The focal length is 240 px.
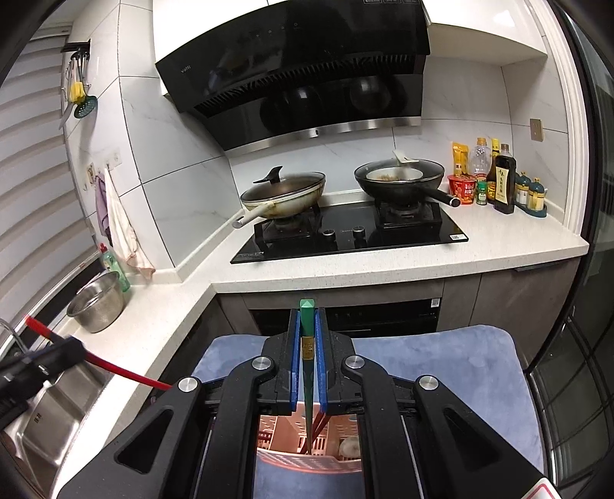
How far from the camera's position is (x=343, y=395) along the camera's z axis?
0.068 meters

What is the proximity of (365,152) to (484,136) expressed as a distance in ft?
1.994

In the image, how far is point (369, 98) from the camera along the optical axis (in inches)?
28.50

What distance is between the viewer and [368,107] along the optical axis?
76.0 cm

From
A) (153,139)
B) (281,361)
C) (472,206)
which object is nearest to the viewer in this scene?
(281,361)

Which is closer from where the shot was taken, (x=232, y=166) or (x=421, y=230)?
(x=421, y=230)

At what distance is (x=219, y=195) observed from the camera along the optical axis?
3.251 ft

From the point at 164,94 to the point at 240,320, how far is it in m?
0.882

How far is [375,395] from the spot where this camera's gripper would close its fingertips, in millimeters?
71

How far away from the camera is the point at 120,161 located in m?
0.534

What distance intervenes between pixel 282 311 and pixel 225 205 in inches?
23.73

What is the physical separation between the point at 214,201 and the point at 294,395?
1017 millimetres

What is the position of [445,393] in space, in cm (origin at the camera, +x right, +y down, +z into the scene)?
(4.4, 4.3, 5.8)

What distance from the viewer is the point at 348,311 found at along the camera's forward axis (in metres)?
0.668

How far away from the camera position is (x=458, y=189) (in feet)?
2.587

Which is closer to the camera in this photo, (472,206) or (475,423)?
(475,423)

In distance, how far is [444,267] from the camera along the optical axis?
1.730ft

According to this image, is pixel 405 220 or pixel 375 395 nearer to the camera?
pixel 375 395

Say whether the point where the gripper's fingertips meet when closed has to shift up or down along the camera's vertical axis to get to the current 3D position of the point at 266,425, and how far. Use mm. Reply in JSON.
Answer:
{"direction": "down", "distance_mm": 196}

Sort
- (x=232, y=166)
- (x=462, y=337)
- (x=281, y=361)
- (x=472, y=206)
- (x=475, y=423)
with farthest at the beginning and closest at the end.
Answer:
(x=232, y=166) → (x=472, y=206) → (x=462, y=337) → (x=281, y=361) → (x=475, y=423)

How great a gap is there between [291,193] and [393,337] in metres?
0.516

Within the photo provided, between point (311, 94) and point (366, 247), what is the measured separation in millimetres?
600

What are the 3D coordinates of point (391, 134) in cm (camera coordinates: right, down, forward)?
(35.8, -53.6, 88.7)

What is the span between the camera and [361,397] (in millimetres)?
66

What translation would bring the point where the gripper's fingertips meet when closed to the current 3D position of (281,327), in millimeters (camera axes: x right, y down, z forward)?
(-87, 186, 619)

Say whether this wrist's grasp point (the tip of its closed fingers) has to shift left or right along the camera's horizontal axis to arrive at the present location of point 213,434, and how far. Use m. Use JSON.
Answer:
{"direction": "left", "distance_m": 0.027}

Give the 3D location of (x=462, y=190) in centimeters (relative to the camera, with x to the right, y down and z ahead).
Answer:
(61.7, -27.3, 77.9)
